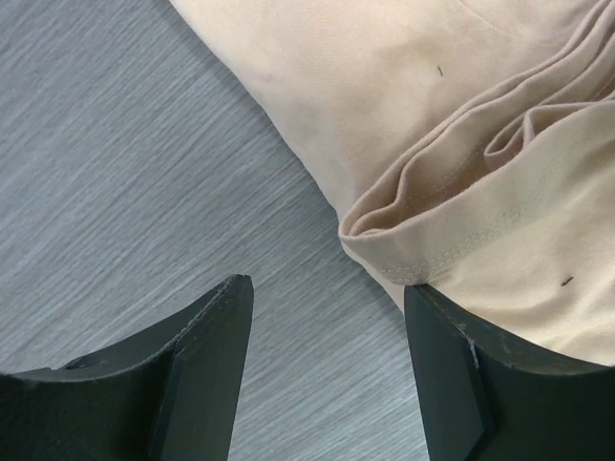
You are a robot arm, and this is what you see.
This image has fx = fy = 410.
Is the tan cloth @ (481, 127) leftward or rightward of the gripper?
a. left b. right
b
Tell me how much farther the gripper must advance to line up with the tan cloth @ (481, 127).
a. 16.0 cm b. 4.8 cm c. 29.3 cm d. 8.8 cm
b
